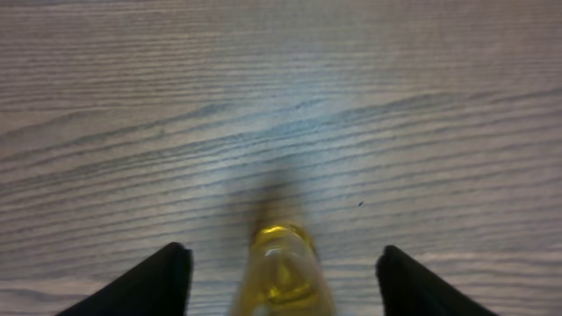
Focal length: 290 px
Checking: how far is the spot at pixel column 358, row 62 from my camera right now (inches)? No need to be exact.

About 9 inches from the camera.

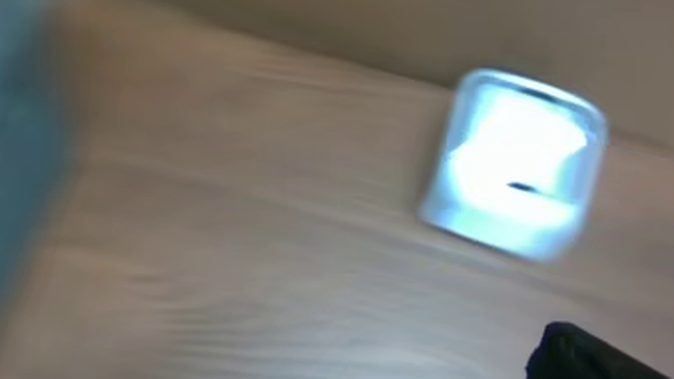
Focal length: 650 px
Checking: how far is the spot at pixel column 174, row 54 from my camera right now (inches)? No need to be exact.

About 25 inches from the camera.

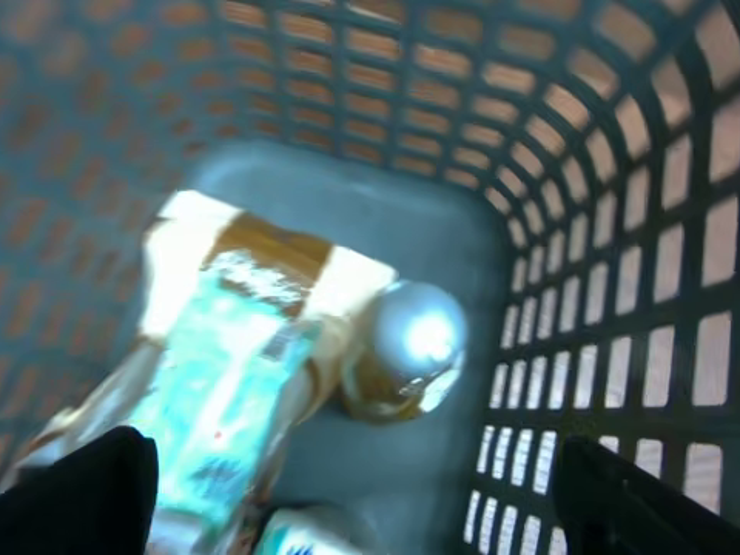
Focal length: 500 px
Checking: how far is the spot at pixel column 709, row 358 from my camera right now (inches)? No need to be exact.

About 6 inches from the camera.

